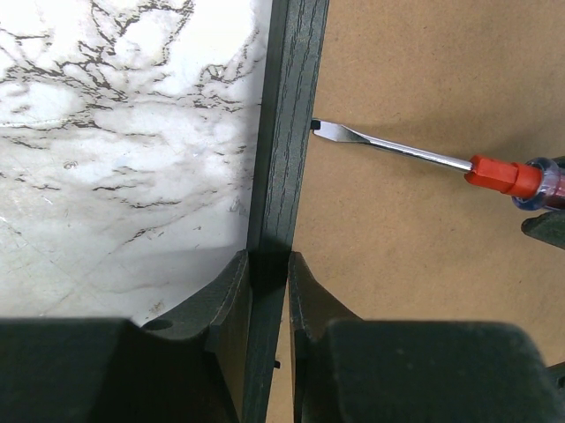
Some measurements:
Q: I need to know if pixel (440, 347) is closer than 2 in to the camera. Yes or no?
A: yes
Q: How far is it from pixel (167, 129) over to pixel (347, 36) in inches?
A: 2.9
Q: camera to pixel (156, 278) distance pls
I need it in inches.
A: 5.6
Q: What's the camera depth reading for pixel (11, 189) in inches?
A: 4.4
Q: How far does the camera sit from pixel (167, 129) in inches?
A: 4.8
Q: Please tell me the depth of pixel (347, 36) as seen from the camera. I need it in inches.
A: 4.9
